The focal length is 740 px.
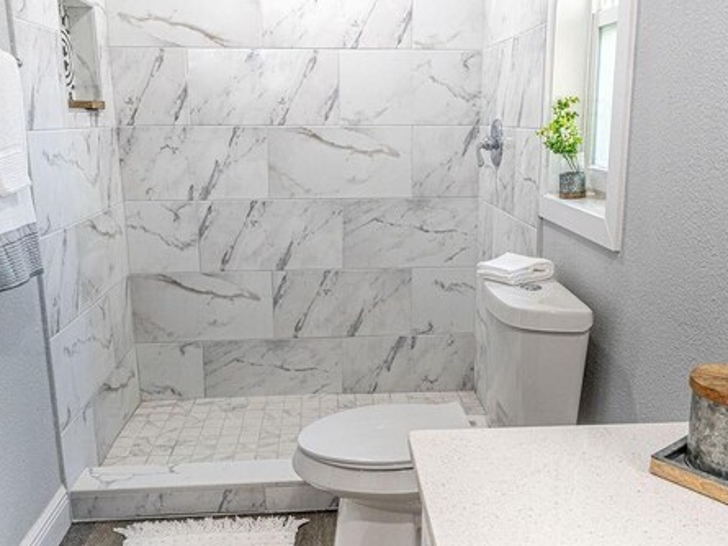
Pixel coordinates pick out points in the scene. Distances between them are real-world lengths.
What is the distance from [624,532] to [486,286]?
1.16 meters

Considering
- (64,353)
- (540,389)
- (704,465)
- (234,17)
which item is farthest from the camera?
(234,17)

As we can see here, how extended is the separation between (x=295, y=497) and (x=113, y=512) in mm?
600

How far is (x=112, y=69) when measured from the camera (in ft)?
10.1

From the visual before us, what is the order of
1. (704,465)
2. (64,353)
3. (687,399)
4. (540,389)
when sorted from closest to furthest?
(704,465) < (687,399) < (540,389) < (64,353)

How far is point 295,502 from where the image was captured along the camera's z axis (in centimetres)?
253

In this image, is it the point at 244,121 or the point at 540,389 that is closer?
the point at 540,389

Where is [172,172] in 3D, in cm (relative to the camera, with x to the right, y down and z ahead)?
(-81, -43, 320)

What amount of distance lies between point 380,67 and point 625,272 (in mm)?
1795

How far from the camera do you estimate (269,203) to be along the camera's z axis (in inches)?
128

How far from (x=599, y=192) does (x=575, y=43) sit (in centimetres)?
45

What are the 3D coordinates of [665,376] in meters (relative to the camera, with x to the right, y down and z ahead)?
(0.62, 0.21, 1.51)

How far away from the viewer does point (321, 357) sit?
3422 millimetres

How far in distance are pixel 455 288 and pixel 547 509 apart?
2.54 meters

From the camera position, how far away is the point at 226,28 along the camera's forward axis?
10.1 feet

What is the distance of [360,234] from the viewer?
3.31m

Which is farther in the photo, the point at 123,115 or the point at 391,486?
the point at 123,115

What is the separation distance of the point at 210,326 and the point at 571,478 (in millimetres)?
2608

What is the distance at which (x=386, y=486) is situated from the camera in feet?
6.18

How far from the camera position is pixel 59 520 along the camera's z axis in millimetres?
2380

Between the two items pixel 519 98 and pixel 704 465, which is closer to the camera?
pixel 704 465

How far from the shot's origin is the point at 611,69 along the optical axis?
6.81 ft

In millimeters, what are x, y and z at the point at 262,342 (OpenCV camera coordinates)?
(-459, 316, 3397)
